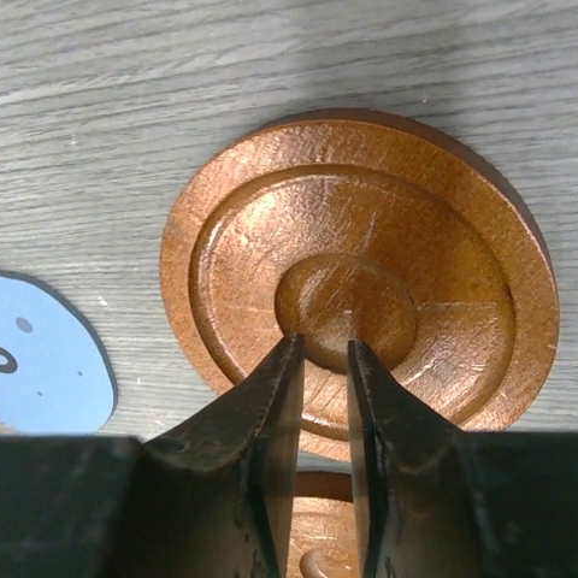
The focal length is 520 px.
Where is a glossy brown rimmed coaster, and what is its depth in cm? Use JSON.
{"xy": [352, 231], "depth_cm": 12.7}
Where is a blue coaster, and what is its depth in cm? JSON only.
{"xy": [22, 354], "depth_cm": 20.1}
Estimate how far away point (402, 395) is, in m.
0.100
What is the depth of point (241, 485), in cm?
7.3
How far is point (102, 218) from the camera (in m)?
0.159
